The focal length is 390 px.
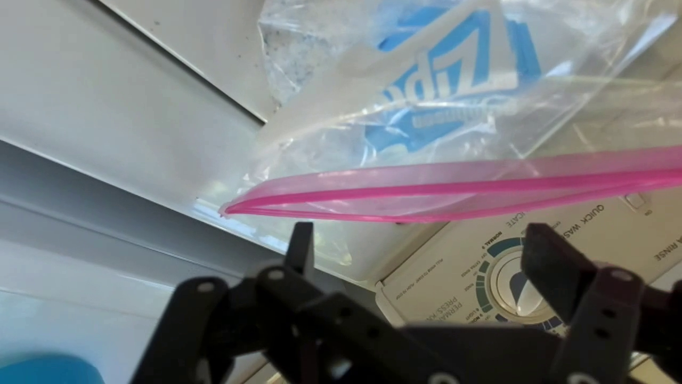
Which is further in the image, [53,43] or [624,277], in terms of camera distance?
[53,43]

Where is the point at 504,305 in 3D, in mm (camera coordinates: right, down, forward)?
(152, 106, 371)

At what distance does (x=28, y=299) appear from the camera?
0.865 feet

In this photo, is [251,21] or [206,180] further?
[206,180]

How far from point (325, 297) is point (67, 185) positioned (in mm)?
274

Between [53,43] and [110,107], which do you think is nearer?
[53,43]

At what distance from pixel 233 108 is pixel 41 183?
0.152 m

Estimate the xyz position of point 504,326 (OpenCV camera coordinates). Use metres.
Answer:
(0.040, 0.033, 0.097)

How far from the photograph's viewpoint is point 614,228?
352 mm

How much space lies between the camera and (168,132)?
23.1 centimetres

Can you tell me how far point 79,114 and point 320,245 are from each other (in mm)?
214

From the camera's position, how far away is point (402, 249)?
423 millimetres

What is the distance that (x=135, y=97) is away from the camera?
0.690 ft

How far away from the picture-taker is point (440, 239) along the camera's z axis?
1.325 feet

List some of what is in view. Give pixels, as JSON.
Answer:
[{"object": "bag", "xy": [452, 138]}]

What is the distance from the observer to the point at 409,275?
16.03 inches

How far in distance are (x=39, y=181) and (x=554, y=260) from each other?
0.315 meters

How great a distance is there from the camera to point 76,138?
210 mm
